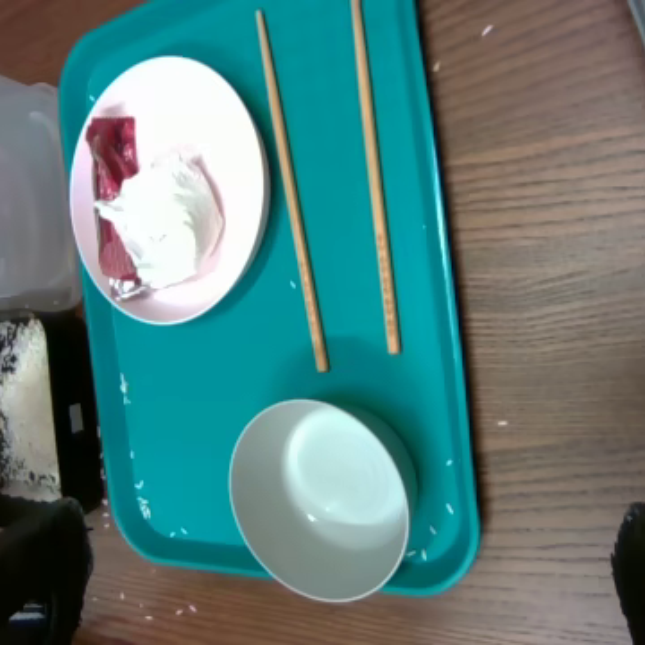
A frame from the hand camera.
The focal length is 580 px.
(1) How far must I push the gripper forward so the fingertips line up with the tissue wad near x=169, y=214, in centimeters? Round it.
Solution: The approach-axis offset between the TCP and the tissue wad near x=169, y=214 is 31 cm.
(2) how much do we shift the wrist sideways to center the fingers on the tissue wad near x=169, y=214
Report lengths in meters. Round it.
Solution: The lateral move that lines the hand up with the tissue wad near x=169, y=214 is 0.12 m to the left.
